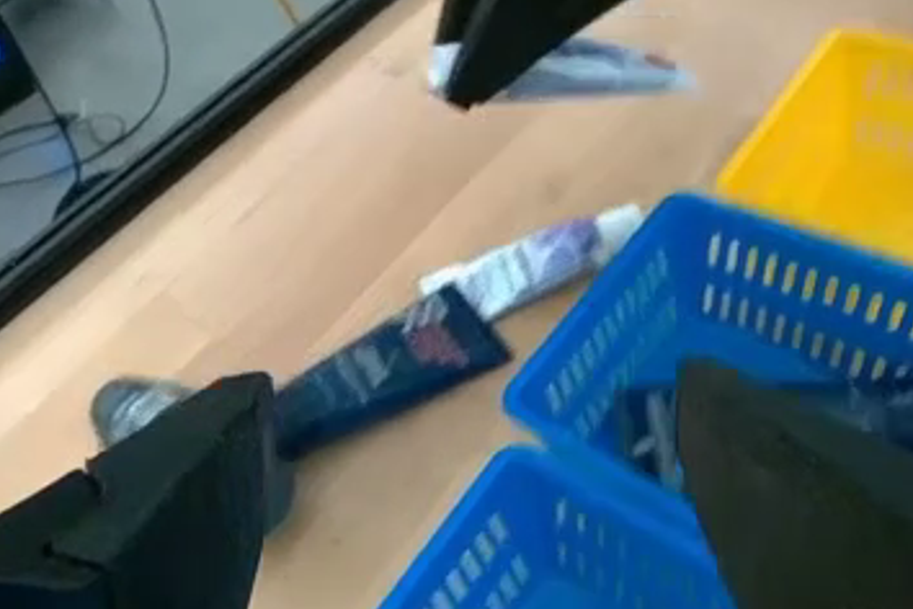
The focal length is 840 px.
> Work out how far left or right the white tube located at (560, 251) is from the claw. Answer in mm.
right: 61
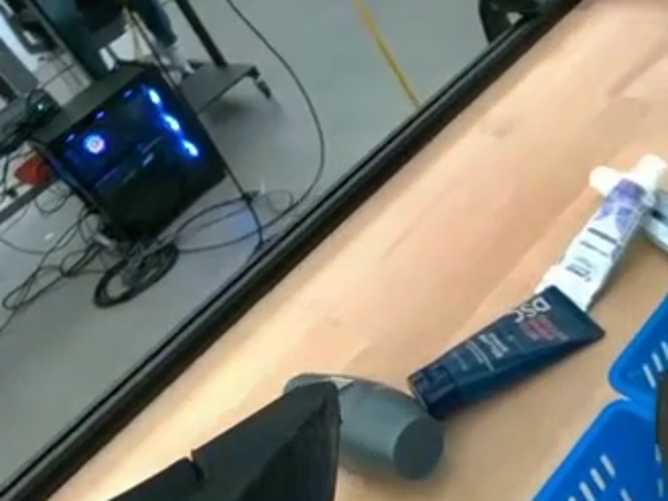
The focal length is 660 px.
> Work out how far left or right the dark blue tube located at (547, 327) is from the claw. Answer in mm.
right: 50
